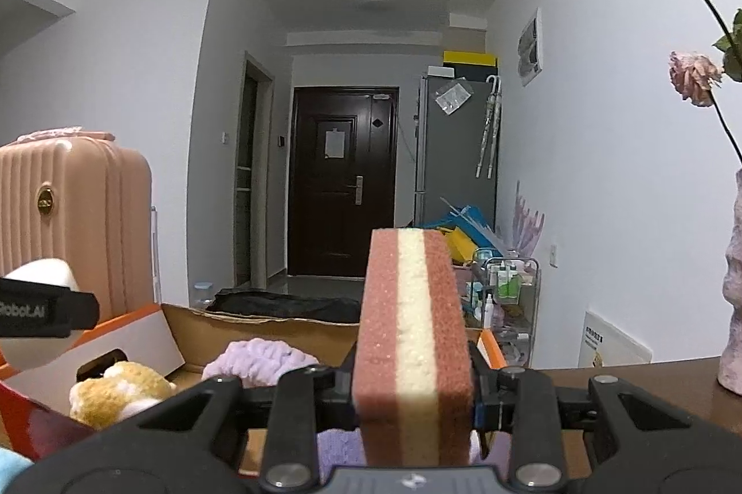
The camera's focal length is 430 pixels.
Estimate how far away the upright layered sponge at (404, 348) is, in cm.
11.1
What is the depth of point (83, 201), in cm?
29.1
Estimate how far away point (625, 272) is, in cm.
107.4
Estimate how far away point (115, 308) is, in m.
0.339
